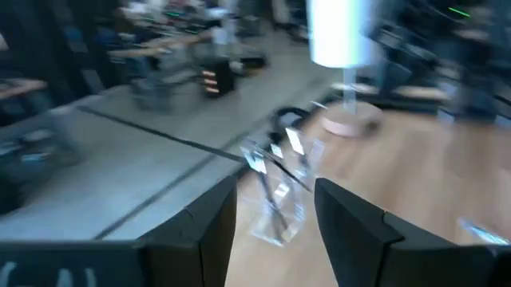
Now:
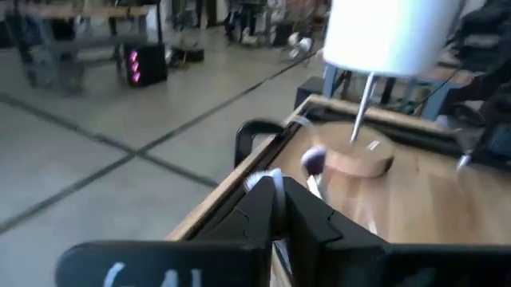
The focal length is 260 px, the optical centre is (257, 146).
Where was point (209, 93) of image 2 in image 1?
[274, 94]
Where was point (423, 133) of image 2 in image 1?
[421, 100]
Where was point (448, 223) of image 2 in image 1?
[405, 158]
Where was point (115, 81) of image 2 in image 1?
[196, 96]
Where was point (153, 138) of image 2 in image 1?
[230, 139]
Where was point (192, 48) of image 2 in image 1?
[258, 55]
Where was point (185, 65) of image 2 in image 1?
[251, 73]
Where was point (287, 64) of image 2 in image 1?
hidden
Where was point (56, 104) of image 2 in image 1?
[156, 121]
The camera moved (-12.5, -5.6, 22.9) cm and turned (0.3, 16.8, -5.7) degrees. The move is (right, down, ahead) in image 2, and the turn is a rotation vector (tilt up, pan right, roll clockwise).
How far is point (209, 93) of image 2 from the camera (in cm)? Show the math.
Match in image 1: (274, 94)
Lens distortion: small
Corrected for the turn = (274, 94) rotated by (-0.3, -16.8, 5.7) degrees = (202, 92)
Disparity in x = 202 - 209 = -7 px, too small to triangulate
Depth ~ 323.1 cm
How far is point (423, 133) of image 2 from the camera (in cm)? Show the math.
Match in image 1: (421, 100)
Lens distortion: small
Corrected for the turn = (421, 100) rotated by (-0.3, -16.8, 5.7) degrees = (332, 118)
Disparity in x = 332 - 423 = -91 px
Pixels from centre = 332 - 257 = 75 px
Depth = (focal length * move right - pixels from centre * move ahead) / disparity = (260 * (-12.5) - 75 * 22.9) / (-91) = (-3250 - 1717.5) / (-91) = -4967.5 / (-91) = 54.6 cm
